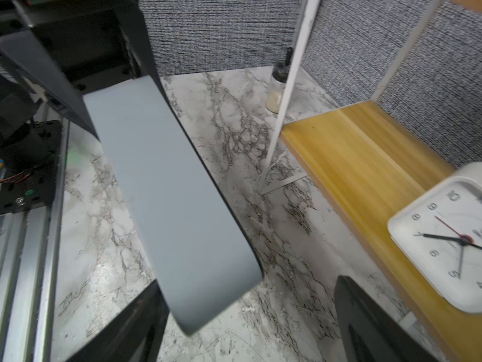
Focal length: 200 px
Relative to my fingers, the small white rounded-square clock is on my right.
The fingertips would draw level with the small white rounded-square clock after a forward move of 6.3 cm.
